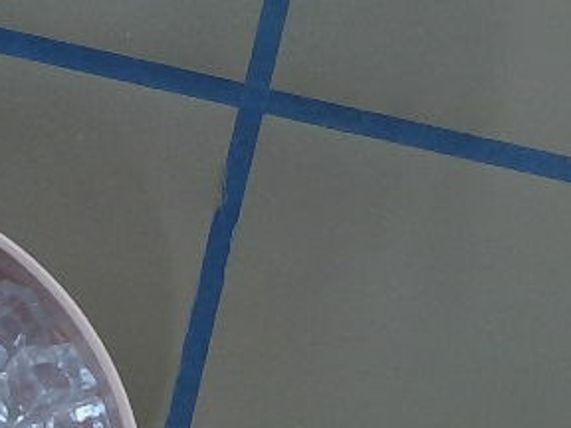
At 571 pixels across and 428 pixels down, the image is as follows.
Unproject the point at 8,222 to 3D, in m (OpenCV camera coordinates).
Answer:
(-0.109, 0.003, 0.354)

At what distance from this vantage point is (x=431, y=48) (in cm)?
37.8

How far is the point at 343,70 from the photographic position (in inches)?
14.70

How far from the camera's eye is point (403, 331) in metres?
0.374

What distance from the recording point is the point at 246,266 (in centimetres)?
36.6

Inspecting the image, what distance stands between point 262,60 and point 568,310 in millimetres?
158

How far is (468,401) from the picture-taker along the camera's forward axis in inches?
14.84

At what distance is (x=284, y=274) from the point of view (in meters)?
0.368

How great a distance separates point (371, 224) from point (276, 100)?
63 mm

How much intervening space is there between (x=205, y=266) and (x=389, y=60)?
11.0cm

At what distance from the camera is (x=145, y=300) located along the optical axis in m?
0.360

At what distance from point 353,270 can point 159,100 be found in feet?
0.338

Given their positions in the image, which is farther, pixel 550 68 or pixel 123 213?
pixel 550 68

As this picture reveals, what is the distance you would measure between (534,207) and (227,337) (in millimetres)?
133

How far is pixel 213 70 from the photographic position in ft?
1.202

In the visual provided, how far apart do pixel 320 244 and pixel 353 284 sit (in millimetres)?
21

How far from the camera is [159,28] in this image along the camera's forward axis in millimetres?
364

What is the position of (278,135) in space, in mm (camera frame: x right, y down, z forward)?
(-3, -31, 369)

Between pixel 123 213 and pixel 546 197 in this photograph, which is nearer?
pixel 123 213

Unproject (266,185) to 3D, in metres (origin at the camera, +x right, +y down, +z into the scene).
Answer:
(-0.008, -0.011, 0.368)
